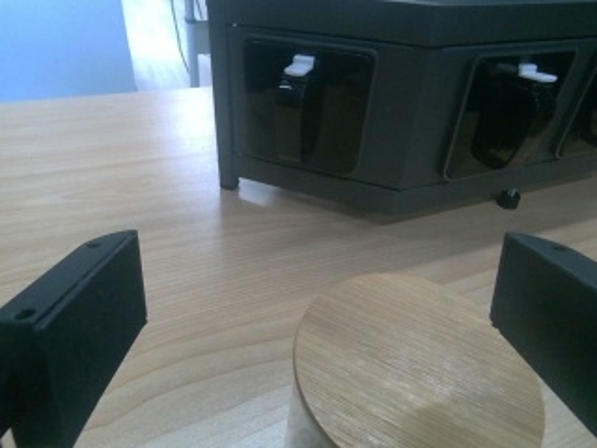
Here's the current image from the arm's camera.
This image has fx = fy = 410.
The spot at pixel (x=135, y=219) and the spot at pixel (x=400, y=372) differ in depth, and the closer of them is the spot at pixel (x=400, y=372).
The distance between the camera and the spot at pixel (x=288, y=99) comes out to 9.1 inches.
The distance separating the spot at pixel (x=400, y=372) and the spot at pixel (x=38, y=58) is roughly 69.0 inches.
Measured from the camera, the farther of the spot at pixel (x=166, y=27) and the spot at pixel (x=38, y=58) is the spot at pixel (x=166, y=27).
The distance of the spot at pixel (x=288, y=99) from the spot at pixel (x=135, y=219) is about 5.5 inches.
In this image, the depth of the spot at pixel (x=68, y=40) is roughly 56.3 inches.
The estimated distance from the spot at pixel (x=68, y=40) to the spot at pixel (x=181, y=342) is 63.8 inches.
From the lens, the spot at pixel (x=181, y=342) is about 8.3 inches away.
